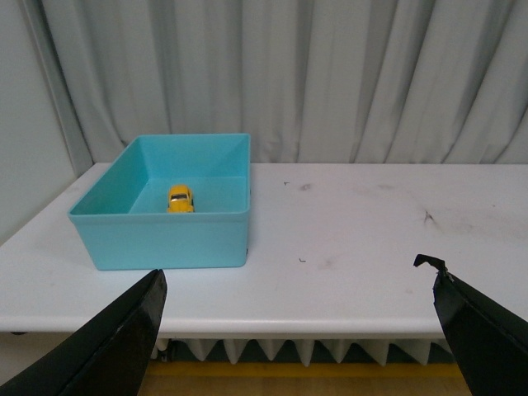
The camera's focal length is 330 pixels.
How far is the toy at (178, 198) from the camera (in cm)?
56.4
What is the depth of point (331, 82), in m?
0.653
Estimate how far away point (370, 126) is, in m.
0.705
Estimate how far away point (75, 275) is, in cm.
46.3
